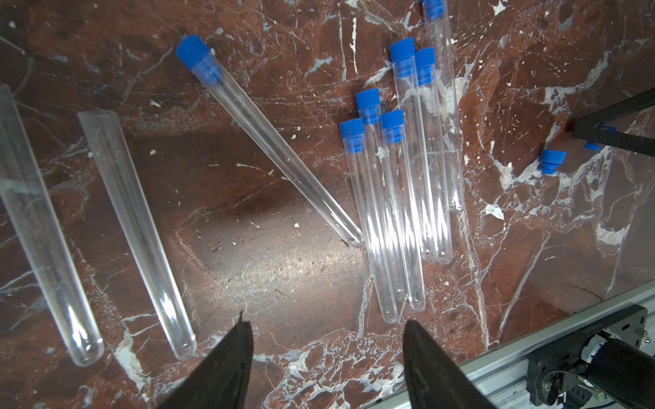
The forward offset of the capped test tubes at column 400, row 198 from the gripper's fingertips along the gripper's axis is 4.1 in.
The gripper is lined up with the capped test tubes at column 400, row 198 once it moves 2.3 in right and 0.3 in up.
